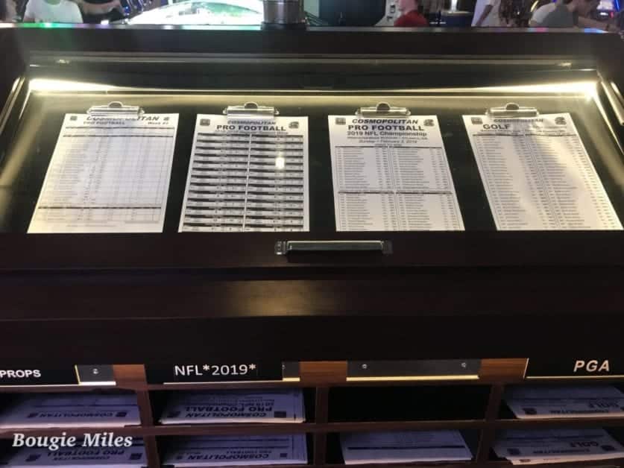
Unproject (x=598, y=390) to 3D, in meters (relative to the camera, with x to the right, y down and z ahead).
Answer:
(0.61, 0.33, 1.08)

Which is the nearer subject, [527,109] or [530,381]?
[530,381]

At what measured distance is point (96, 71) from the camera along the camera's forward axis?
117 cm

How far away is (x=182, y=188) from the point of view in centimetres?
106

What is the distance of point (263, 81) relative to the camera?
1185 millimetres

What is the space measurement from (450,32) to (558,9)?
216 centimetres

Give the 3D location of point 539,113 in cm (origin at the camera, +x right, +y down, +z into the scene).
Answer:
(54, -28, 121)

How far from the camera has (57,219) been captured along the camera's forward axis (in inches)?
39.2

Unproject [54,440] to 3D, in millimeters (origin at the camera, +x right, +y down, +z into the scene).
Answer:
(-510, 411, 1017)

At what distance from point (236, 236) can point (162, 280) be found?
0.15 metres

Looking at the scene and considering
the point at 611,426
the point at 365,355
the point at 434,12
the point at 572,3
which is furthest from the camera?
the point at 572,3

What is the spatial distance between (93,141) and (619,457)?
130cm

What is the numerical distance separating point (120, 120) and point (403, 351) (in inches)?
31.5

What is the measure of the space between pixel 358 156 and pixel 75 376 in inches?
27.5

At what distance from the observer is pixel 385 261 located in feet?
2.87

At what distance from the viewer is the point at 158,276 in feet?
2.79

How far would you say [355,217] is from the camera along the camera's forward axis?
101 cm

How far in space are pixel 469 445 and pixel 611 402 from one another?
0.30 metres

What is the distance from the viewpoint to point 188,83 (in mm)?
1178

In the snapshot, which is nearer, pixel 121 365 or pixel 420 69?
pixel 121 365

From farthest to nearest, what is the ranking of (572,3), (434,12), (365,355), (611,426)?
(572,3), (434,12), (611,426), (365,355)

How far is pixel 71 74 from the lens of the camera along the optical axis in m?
1.16

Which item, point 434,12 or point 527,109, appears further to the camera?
point 434,12
